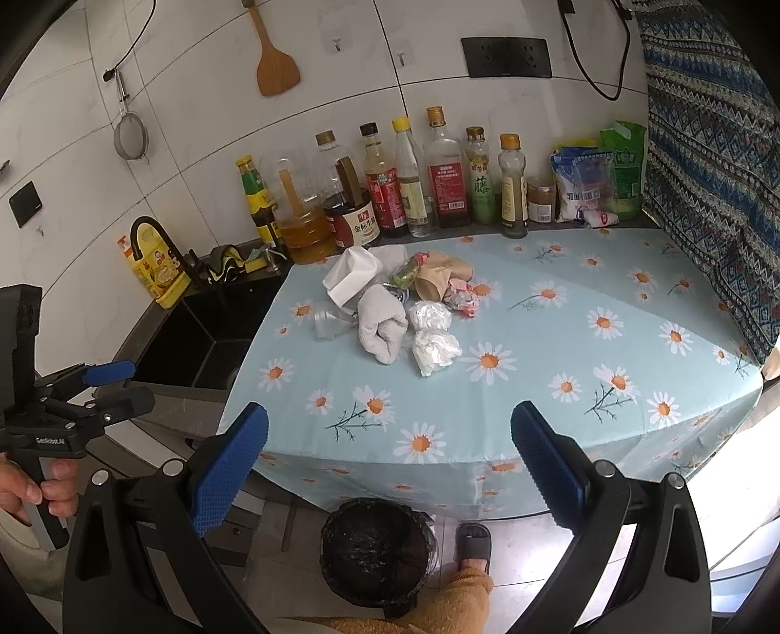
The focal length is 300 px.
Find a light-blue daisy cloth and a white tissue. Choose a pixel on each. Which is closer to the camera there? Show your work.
Light-blue daisy cloth: at (602, 326), depth ≈ 33.9 cm
White tissue: at (356, 267), depth ≈ 40.7 cm
Depths: 33.9 < 40.7
Answer: light-blue daisy cloth
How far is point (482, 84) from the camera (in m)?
0.415
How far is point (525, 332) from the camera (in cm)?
37.3
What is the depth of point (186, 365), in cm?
72.9
